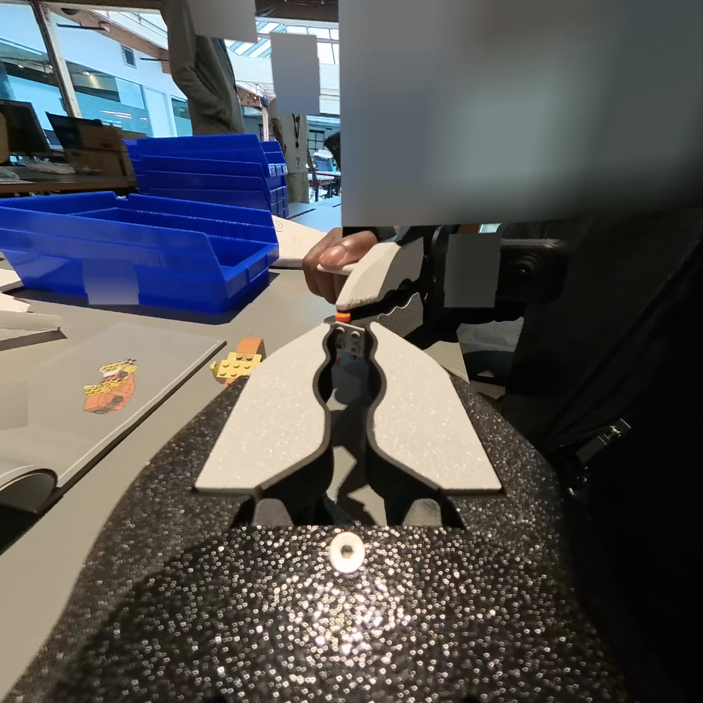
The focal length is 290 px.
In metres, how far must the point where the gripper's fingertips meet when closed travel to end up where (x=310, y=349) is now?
0.040

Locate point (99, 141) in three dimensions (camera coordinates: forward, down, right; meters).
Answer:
(2.087, -1.483, -1.787)

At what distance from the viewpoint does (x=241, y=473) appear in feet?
0.214

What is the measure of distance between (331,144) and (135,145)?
679mm

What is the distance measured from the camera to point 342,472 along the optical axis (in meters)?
0.205

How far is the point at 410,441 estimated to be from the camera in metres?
0.073

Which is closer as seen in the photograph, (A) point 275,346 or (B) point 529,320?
(B) point 529,320

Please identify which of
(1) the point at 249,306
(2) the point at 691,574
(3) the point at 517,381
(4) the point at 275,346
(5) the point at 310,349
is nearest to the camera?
(5) the point at 310,349

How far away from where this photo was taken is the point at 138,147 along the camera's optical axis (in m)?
0.610

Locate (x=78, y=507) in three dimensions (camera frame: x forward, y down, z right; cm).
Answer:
(16.8, 8.9, -15.6)

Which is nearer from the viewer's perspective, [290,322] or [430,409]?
[430,409]

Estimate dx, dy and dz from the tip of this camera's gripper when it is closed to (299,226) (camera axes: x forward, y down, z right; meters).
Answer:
(0.468, -0.248, -0.107)

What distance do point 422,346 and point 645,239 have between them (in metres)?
0.176

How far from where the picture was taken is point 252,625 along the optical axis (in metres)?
0.041

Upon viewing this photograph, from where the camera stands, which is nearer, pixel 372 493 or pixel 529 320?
pixel 372 493

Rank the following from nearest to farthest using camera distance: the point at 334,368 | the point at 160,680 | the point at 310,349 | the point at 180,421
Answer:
the point at 160,680 < the point at 310,349 < the point at 180,421 < the point at 334,368

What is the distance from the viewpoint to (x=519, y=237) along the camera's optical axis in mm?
299

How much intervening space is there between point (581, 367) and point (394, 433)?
191 mm

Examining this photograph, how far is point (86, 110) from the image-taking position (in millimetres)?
4674

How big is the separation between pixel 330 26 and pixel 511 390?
628.3 cm

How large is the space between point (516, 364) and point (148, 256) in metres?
0.412

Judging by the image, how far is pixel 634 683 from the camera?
0.040 metres

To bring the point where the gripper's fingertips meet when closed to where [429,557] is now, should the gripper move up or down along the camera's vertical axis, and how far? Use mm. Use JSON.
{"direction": "down", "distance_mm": 44}

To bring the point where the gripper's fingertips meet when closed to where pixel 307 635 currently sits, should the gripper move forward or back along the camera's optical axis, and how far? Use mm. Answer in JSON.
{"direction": "back", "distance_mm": 102}

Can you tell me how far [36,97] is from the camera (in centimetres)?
428.0

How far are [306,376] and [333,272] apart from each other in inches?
4.23

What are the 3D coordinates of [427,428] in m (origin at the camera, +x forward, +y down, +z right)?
(0.076, 0.020, 0.020)
